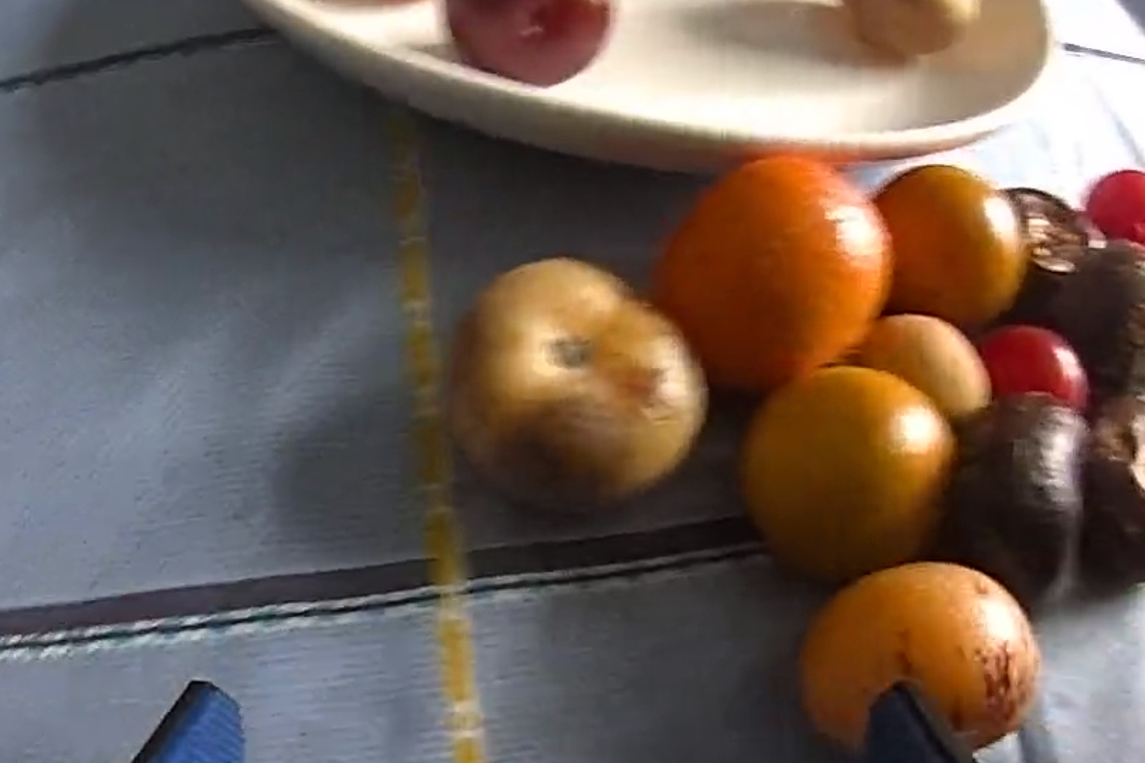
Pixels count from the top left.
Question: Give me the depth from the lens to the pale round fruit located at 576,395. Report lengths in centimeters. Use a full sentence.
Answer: The z-distance from the camera to the pale round fruit located at 576,395 is 13.8 centimeters.

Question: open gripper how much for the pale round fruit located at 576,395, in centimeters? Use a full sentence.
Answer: The width of the pale round fruit located at 576,395 is 4.3 centimeters.

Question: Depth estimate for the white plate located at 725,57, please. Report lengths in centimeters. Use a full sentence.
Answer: The estimated depth of the white plate located at 725,57 from the camera is 21.4 centimeters.

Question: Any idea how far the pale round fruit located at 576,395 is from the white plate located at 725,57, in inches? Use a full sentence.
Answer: Measured in 3D, the distance from the pale round fruit located at 576,395 to the white plate located at 725,57 is 5.2 inches.

